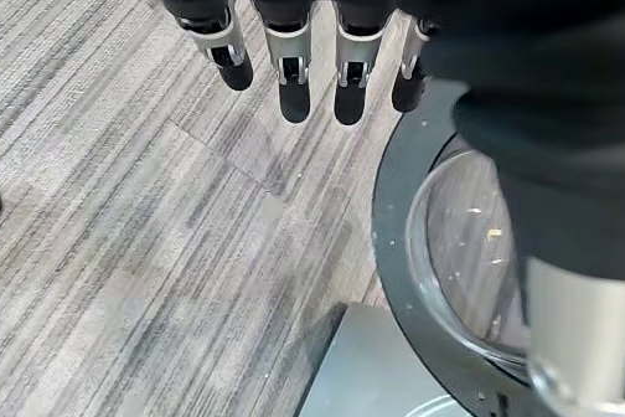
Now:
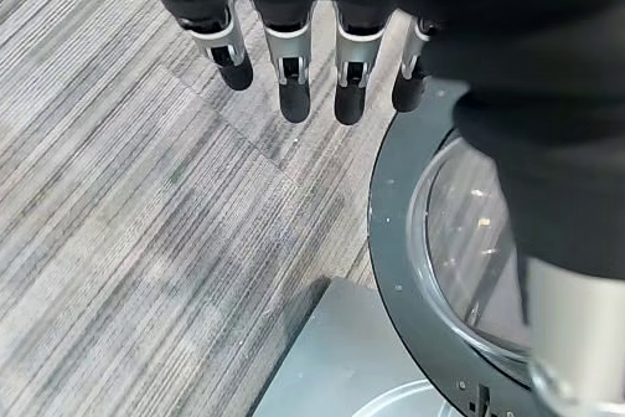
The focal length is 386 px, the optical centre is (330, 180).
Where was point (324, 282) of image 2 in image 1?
[341, 308]
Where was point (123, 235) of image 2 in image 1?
[148, 281]
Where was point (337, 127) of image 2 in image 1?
[338, 156]
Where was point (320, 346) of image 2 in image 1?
[343, 372]
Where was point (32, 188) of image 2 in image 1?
[65, 246]
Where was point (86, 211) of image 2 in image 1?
[113, 263]
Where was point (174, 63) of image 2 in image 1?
[182, 120]
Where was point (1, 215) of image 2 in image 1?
[38, 274]
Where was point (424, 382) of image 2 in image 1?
[446, 397]
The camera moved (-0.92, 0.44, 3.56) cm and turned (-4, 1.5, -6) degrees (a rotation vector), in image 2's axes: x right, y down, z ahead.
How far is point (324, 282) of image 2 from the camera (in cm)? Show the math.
Same point in image 1: (341, 308)
Lens distortion: small
With the camera's turn undone = (341, 308) rotated by (4, -1.5, 6) degrees = (319, 279)
Shift in x = 319 - 324 = -5 px, too small to triangulate
Estimated depth: about 68.9 cm
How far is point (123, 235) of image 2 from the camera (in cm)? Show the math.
Same point in image 1: (148, 281)
Lens distortion: small
With the camera's turn undone = (148, 281) rotated by (4, -1.5, 6) degrees = (130, 234)
Shift in x = 130 - 123 = 7 px, too small to triangulate
Estimated depth: about 48.4 cm
